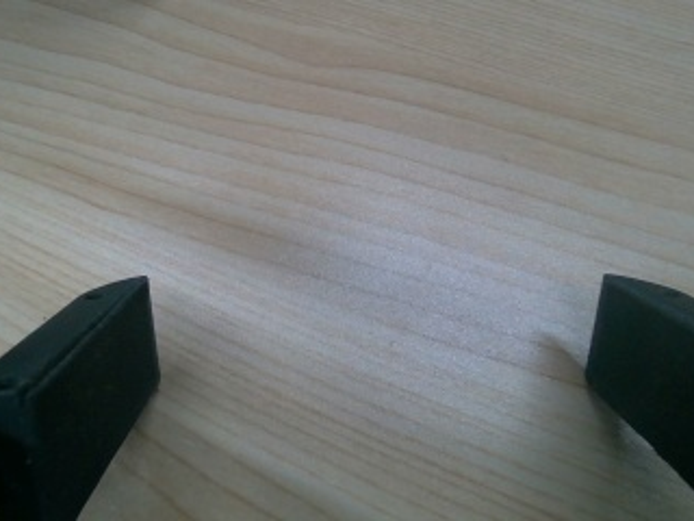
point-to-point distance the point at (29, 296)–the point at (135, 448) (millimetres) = 45
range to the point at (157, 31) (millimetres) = 147
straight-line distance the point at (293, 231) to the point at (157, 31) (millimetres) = 88
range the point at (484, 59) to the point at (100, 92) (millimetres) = 114
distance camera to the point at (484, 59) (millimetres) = 144
